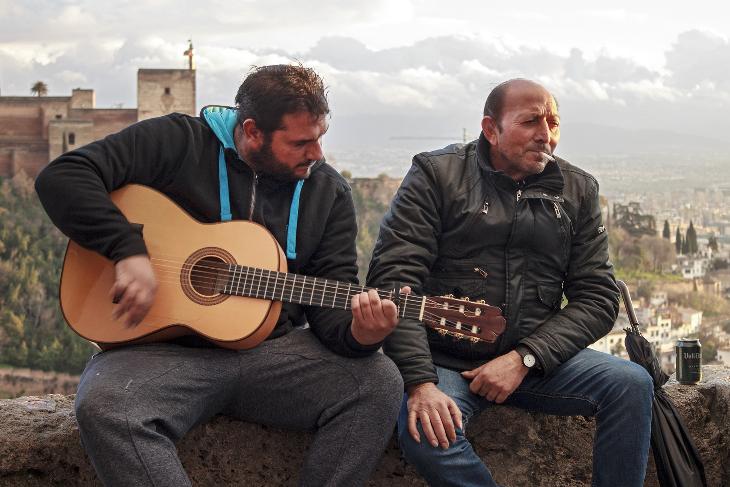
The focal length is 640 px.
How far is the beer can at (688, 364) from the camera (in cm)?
249.4
